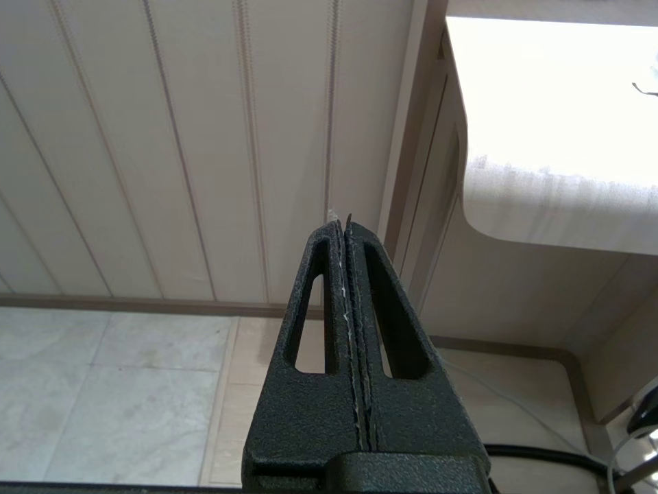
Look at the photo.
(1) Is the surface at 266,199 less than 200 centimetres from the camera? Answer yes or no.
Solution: yes
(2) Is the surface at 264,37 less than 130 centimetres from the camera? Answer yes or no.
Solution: yes
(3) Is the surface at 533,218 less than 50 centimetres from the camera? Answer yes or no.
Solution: yes
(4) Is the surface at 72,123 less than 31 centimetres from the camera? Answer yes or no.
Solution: no
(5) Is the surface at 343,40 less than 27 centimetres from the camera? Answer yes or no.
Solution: no
